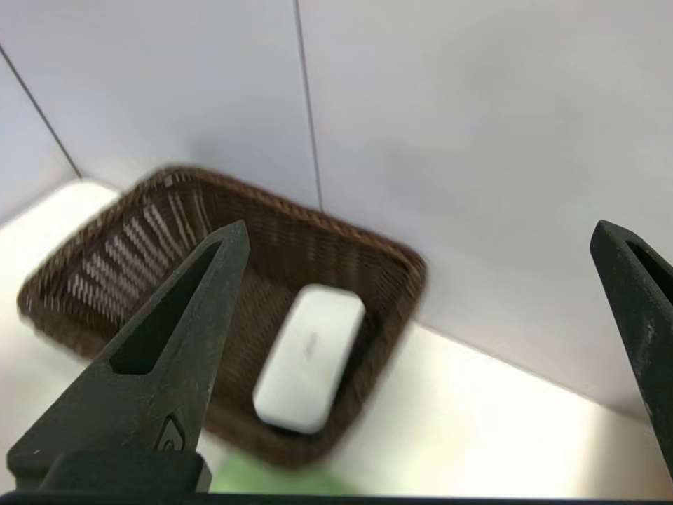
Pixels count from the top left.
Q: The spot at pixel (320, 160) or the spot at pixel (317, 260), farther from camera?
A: The spot at pixel (317, 260).
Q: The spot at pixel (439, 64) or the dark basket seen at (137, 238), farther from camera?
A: The dark basket seen at (137, 238).
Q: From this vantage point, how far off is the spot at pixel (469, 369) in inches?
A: 16.7 in.
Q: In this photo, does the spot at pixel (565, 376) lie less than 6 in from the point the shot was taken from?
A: No.
